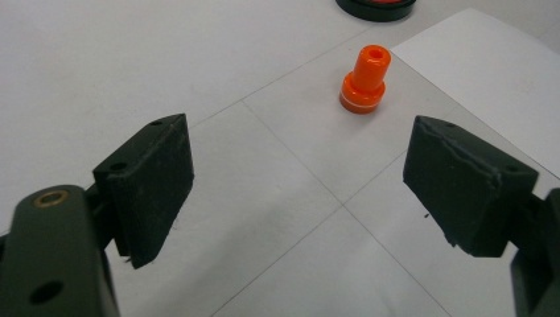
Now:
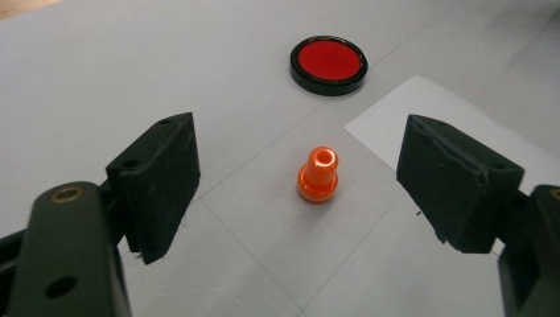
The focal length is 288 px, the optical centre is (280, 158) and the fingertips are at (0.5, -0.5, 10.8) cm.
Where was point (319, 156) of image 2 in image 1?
[370, 52]
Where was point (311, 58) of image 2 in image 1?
out of view
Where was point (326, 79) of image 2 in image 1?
[374, 2]
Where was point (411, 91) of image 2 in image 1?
[464, 23]
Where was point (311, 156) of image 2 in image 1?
[360, 55]
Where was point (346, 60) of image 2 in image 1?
out of view
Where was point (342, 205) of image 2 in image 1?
[386, 118]
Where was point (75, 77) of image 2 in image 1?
out of view
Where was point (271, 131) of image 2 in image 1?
[313, 48]
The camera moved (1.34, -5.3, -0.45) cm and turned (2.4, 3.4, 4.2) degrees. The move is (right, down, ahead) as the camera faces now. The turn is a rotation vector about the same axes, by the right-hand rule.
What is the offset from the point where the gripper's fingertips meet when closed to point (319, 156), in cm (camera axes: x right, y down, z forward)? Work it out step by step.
Same point in image 1: (370, 52)
Lens distortion: small
With the camera's turn undone = (370, 52) rotated by (-2.4, -3.4, -4.2) degrees = (343, 62)
Parallax in y = 62 − 156 = -94 px
Pixels from centre = 62 − 158 = -96 px
Depth = (focal length × move down − pixels from centre × move ahead) ÷ parallax = (288 × (-5.3) − (-96) × (-0.45)) ÷ (-94) = (-1526.4 − 43.2) ÷ (-94) = -1569.6 ÷ (-94) = 16.7 cm
Right of the camera = (x − centre x) × depth ÷ focal length = (319 − 280) × 16.7 ÷ 288 = 2.3 cm
Down from the camera = (y − centre y) × depth ÷ focal length = (156 − 158) × 16.7 ÷ 288 = -0.1 cm
Offset = (right, down, depth) − fingertips = (2.3, -0.1, 16.7) − (0.5, -0.5, 10.8) = (1.8, 0.4, 5.9) cm
Between the fingers? no
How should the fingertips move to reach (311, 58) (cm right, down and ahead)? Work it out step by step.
Same point in image 1: out of view, so can't triangulate
Depth by eye ≈ 25.2 cm
Right of the camera = (x − centre x) × depth ÷ focal length = (311 − 280) × 25.2 ÷ 288 = 2.7 cm
Down from the camera = (y − centre y) × depth ÷ focal length = (58 − 158) × 25.2 ÷ 288 = -8.8 cm
Offset = (right, down, depth) − fingertips = (2.7, -8.8, 25.2) − (0.5, -0.5, 10.8) = (2.2, -8.3, 14.4) cm
Between the fingers? no
